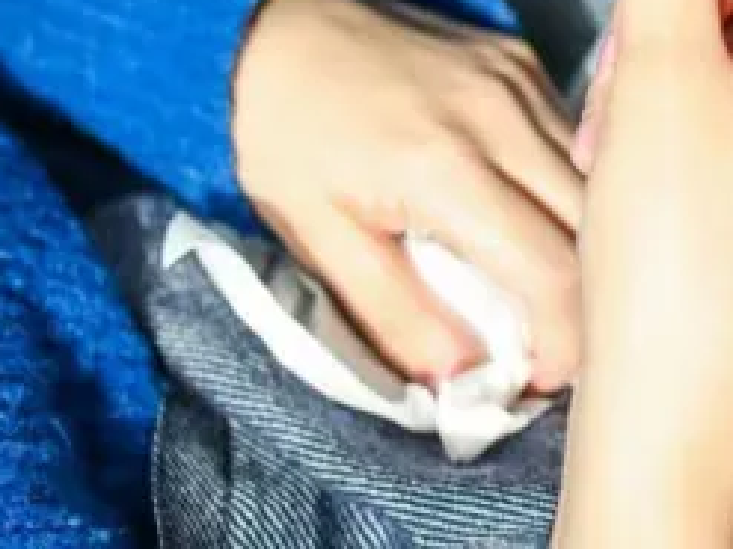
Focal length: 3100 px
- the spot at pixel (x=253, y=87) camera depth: 0.757 meters
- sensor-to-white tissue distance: 0.714 meters
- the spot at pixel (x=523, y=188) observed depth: 0.729 meters
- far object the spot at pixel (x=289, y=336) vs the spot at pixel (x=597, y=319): The spot at pixel (x=289, y=336)
